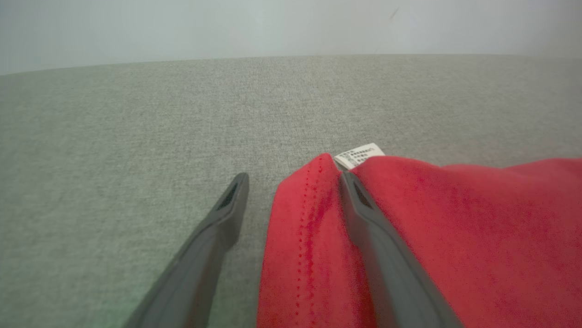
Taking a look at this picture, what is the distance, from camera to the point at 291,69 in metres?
0.194

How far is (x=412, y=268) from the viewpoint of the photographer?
0.203 feet

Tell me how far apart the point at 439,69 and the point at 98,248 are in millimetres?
285

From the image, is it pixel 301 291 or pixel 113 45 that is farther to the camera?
pixel 113 45

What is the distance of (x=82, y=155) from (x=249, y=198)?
0.093 metres

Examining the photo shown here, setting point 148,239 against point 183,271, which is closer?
point 183,271

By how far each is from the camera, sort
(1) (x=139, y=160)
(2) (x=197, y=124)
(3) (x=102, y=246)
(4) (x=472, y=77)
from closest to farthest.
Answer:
1. (3) (x=102, y=246)
2. (1) (x=139, y=160)
3. (2) (x=197, y=124)
4. (4) (x=472, y=77)

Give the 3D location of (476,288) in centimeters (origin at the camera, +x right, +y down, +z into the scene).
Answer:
(6.7, 4.5, 7.6)

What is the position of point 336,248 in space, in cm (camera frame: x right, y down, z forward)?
(1.8, 3.3, 8.6)

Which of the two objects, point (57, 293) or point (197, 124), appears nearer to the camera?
point (57, 293)

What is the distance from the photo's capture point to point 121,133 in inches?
4.96

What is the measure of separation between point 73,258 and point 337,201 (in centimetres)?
10.7

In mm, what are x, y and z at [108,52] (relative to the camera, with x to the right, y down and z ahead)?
(-262, -160, 317)

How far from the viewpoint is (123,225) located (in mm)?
89

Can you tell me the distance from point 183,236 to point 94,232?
0.036m

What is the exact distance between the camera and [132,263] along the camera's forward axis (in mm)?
79

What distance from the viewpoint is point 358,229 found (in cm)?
8.2

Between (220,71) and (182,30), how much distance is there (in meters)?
0.195

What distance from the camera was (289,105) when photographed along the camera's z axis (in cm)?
15.3

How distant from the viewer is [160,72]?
184 millimetres

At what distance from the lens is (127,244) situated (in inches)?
3.30

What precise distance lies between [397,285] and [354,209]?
0.030 m

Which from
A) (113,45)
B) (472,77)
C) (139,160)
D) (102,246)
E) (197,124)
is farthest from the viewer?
(113,45)
